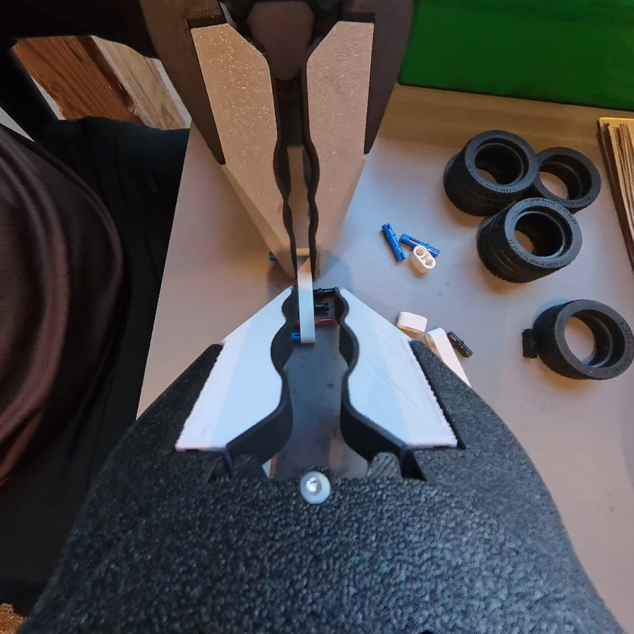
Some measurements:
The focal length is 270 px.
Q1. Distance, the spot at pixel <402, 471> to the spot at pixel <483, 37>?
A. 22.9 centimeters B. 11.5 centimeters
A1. A. 22.9 centimeters

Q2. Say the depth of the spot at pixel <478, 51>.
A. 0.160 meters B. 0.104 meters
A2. A. 0.160 meters

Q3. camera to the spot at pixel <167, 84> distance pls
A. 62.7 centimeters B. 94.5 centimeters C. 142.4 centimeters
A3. B. 94.5 centimeters

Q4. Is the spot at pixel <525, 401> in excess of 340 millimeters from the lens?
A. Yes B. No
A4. B. No

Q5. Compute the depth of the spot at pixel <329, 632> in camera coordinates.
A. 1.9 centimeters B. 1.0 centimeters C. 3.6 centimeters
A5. C. 3.6 centimeters

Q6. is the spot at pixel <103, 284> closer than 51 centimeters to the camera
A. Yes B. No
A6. A. Yes

